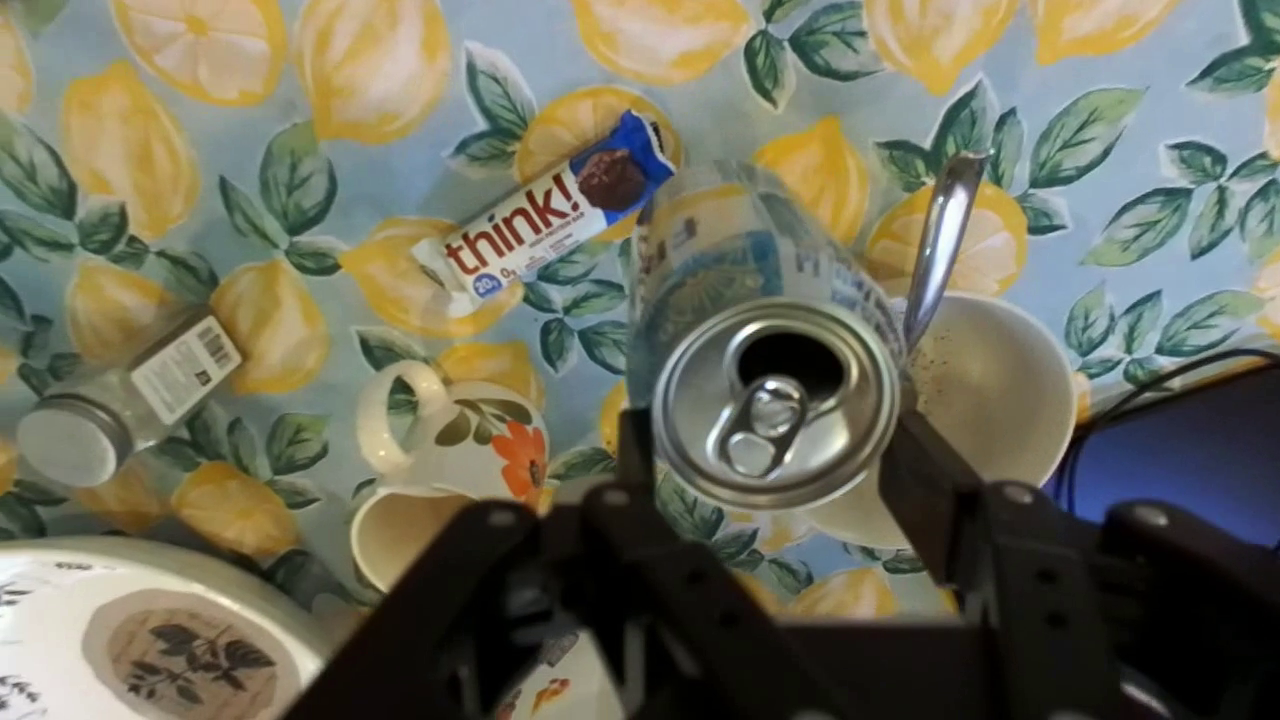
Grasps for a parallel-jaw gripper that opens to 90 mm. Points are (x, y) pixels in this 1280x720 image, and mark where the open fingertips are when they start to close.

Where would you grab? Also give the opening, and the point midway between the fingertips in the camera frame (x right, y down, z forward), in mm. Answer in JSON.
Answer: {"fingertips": [[52, 359], [169, 461]], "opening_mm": 67, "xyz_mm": [-249, 24, 344]}

